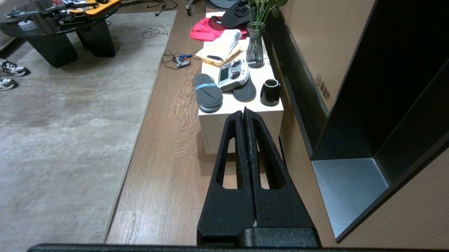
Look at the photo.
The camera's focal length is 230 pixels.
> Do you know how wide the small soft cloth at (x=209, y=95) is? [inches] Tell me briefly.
Width-wise, the small soft cloth at (x=209, y=95) comes in at 4.5 in.
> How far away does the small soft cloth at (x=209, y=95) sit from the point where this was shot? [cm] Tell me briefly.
The small soft cloth at (x=209, y=95) is at a depth of 103.4 cm.
